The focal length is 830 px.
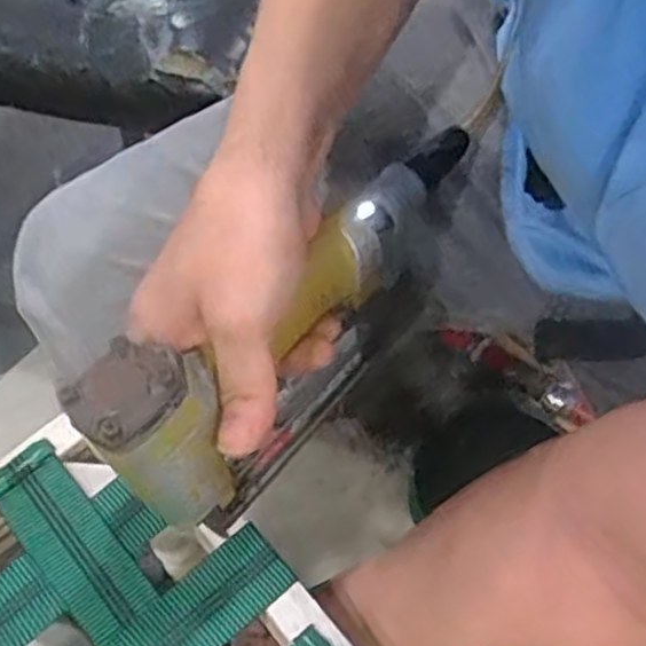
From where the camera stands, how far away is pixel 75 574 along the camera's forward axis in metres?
0.470

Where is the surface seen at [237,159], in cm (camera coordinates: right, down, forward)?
(-3.7, -7.0, 35.8)

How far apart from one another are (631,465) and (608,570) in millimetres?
48

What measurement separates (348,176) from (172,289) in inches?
6.16

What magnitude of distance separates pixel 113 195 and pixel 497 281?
0.246m

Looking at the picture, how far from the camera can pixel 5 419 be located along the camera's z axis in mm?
1029

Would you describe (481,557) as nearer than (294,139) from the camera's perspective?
No

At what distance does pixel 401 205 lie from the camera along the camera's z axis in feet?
1.425

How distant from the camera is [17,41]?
751 mm

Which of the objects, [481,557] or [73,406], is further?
[481,557]

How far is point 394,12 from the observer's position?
394 millimetres

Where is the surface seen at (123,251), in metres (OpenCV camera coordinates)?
(-0.123, -0.044, 0.513)

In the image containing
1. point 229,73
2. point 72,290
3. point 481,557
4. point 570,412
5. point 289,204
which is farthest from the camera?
point 570,412

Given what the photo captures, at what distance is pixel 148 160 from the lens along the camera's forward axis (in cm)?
52.4

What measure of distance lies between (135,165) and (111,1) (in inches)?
11.54

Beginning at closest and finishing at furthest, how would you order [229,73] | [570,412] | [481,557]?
[481,557], [229,73], [570,412]

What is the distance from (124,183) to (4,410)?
610 millimetres

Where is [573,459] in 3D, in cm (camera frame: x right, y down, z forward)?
(11.1, 6.1, 37.0)

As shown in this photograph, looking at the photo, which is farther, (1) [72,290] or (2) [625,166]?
(1) [72,290]

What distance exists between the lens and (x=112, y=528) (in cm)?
48.6

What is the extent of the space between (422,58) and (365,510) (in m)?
0.586

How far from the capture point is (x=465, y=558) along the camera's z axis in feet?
1.350

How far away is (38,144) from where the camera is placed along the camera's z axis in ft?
4.443
